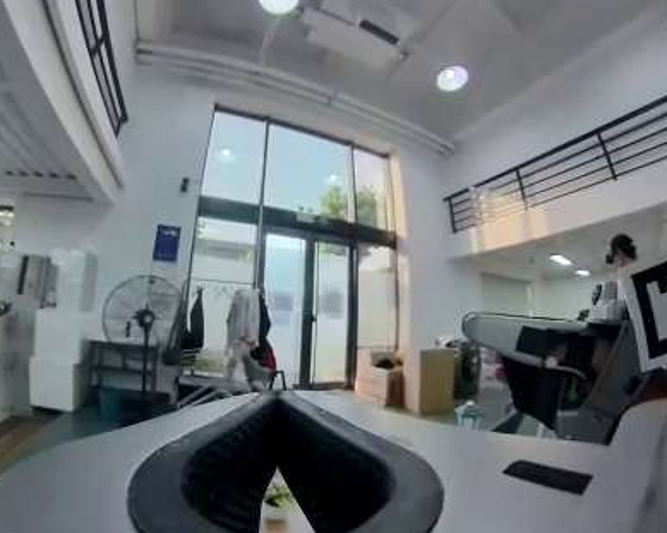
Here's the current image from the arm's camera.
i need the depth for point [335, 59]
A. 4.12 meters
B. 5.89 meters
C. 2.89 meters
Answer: A
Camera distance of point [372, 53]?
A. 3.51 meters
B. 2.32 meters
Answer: A
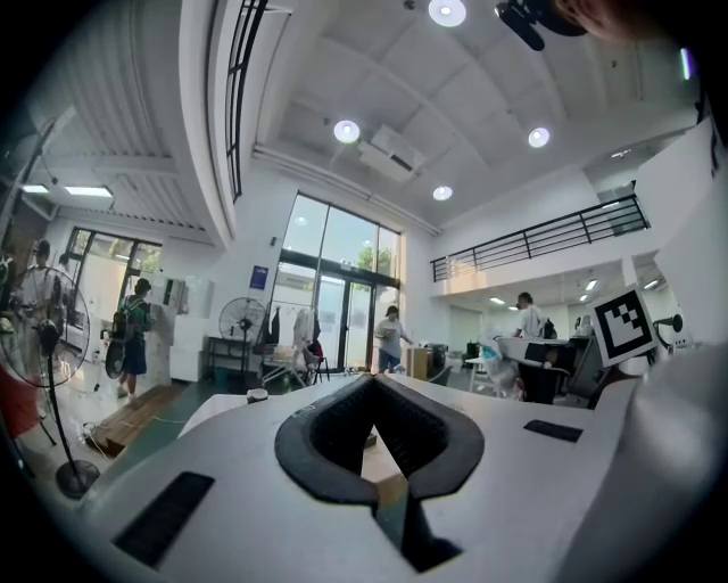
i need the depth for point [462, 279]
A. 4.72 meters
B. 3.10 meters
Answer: A
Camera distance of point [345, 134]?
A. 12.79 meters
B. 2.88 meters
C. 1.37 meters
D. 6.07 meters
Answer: B
